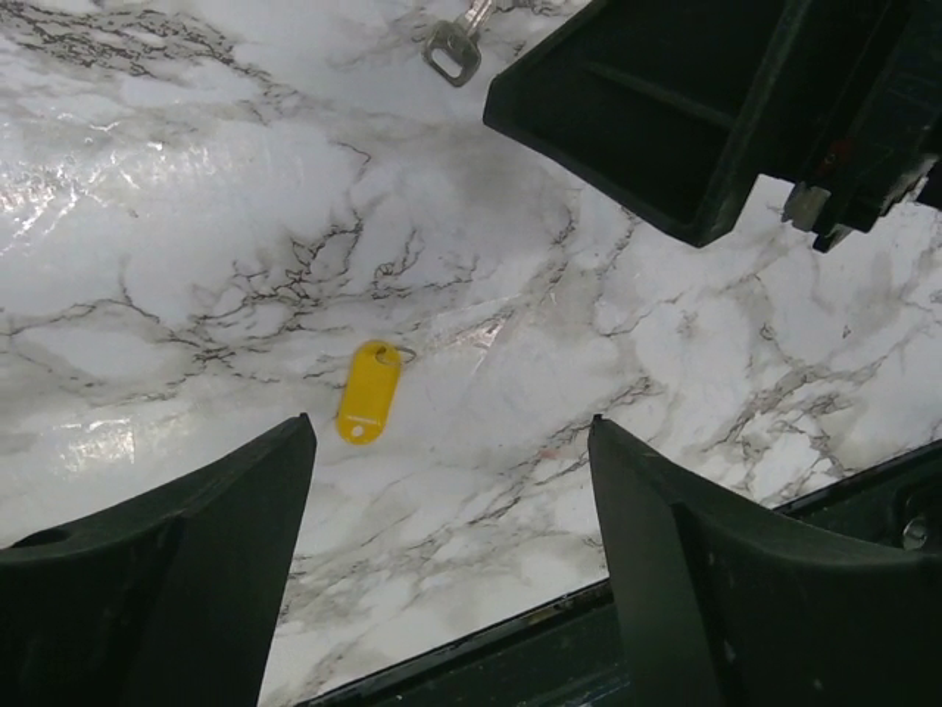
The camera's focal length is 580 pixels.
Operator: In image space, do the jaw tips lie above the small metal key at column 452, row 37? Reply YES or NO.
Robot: NO.
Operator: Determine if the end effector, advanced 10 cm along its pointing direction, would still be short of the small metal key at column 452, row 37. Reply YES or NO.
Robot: YES.
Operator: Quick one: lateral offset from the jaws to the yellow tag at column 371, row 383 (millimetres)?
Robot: 40 mm left.
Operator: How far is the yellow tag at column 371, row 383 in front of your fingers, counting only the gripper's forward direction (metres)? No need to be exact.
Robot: 0.08 m.
